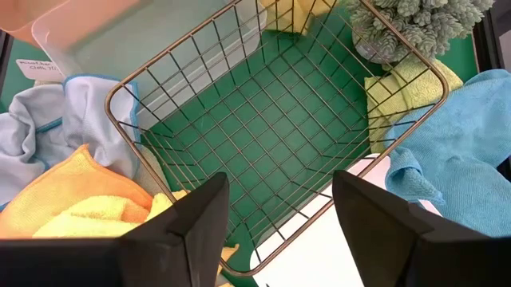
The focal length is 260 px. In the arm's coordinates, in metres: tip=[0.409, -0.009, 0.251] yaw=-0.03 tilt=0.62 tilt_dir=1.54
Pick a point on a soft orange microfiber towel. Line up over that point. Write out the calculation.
Soft orange microfiber towel: pixel (77, 179)
Where the gripper would land: (262, 205)
Offset right in the image ≈ -0.214 m
Offset up in the image ≈ 0.026 m
Image right, in the arm's axes = (cos(yaw), sin(yaw)) = (cos(-0.03), sin(-0.03)) = (1.000, -0.030)
Image up, in the arm's axes = (-sin(yaw), cos(yaw)) = (0.030, 1.000)
Move = offset right × image right + offset up × image up = -0.214 × (1.000, -0.030) + 0.026 × (0.030, 1.000) = (-0.213, 0.032) m
Goal = tip + move = (0.409, -0.009) + (-0.213, 0.032) = (0.196, 0.023) m
Distance to move = √((-0.213)² + 0.032²) = 0.215 m
Lined up to begin with (within 0.02 m)? 0.215 ≥ 0.02, so no
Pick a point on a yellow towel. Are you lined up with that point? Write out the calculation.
Yellow towel: pixel (421, 92)
Where the gripper would land: (262, 205)
Offset right in the image ≈ 0.213 m
Offset up in the image ≈ 0.145 m
Image right, in the arm's axes = (cos(yaw), sin(yaw)) = (cos(-0.03), sin(-0.03)) = (1.000, -0.030)
Image up, in the arm's axes = (-sin(yaw), cos(yaw)) = (0.030, 1.000)
Move = offset right × image right + offset up × image up = 0.213 × (1.000, -0.030) + 0.145 × (0.030, 1.000) = (0.217, 0.139) m
Goal = tip + move = (0.409, -0.009) + (0.217, 0.139) = (0.626, 0.130) m
Distance to move = √(0.217² + 0.139²) = 0.258 m
Lined up (within 0.02 m)? 0.258 ≥ 0.02, so no
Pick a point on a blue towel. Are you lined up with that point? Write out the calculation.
Blue towel: pixel (445, 159)
Where the gripper would land: (262, 205)
Offset right in the image ≈ 0.234 m
Offset up in the image ≈ 0.056 m
Image right, in the arm's axes = (cos(yaw), sin(yaw)) = (cos(-0.03), sin(-0.03)) = (1.000, -0.030)
Image up, in the arm's axes = (-sin(yaw), cos(yaw)) = (0.030, 1.000)
Move = offset right × image right + offset up × image up = 0.234 × (1.000, -0.030) + 0.056 × (0.030, 1.000) = (0.236, 0.049) m
Goal = tip + move = (0.409, -0.009) + (0.236, 0.049) = (0.645, 0.040) m
Distance to move = √(0.236² + 0.049²) = 0.241 m
Lined up (within 0.02 m)? 0.241 ≥ 0.02, so no
